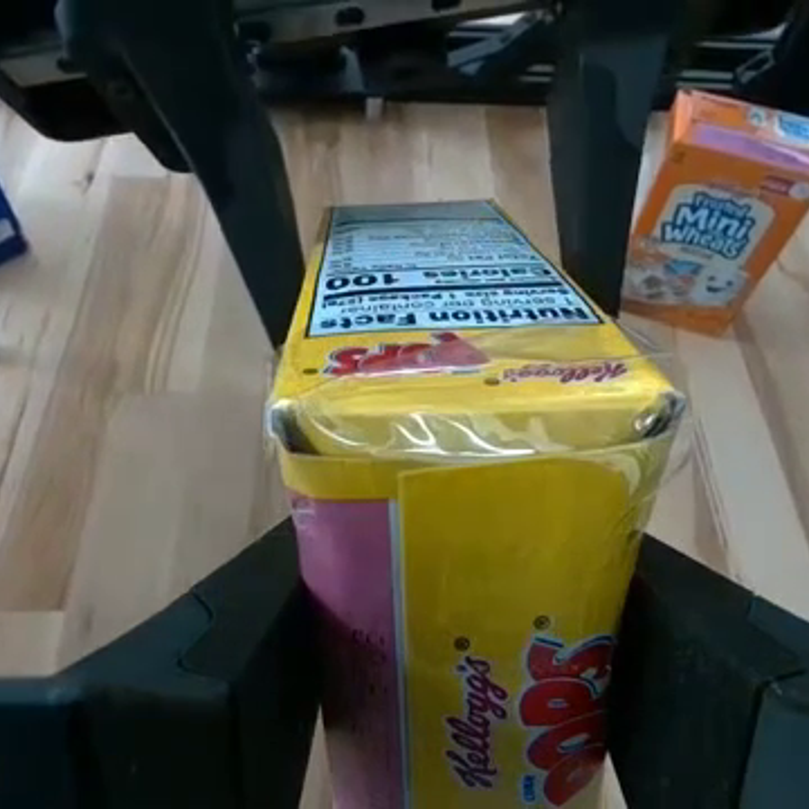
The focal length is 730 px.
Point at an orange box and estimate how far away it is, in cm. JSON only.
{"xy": [738, 183], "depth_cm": 34.5}
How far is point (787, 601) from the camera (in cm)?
34.6
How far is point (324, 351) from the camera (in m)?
0.084
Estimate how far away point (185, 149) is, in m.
0.136
